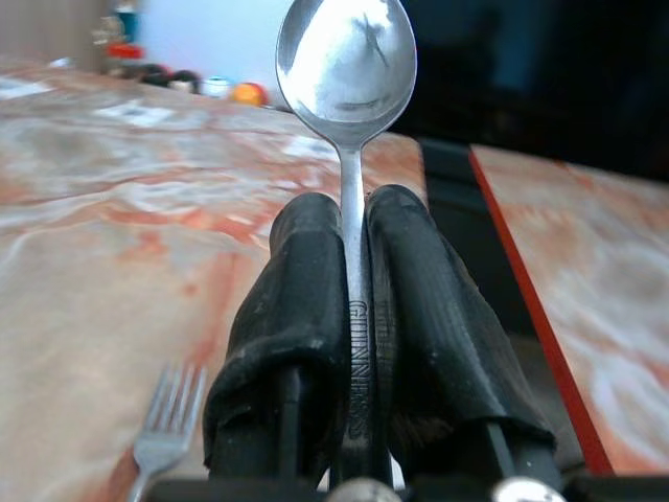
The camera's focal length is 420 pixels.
Camera-to-spoon near (347, 64) range? around 4.9in
Is the gap between the camera and the surface at (73, 77) smaller than 42in? yes
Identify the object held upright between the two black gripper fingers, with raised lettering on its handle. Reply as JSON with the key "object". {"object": "spoon"}
Assess if the surface at (247, 210) is at a larger distance from the camera than the surface at (155, 342). yes
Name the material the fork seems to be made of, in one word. Metal
Estimate the distance that separates the surface at (183, 452) and the spoon near (347, 64). around 7.3in
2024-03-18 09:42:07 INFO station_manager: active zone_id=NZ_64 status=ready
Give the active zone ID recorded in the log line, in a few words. Zone ID NZ_64
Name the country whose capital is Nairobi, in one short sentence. Nairobi is the capital of Kenya.
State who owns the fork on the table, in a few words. Can't tell from the photo.
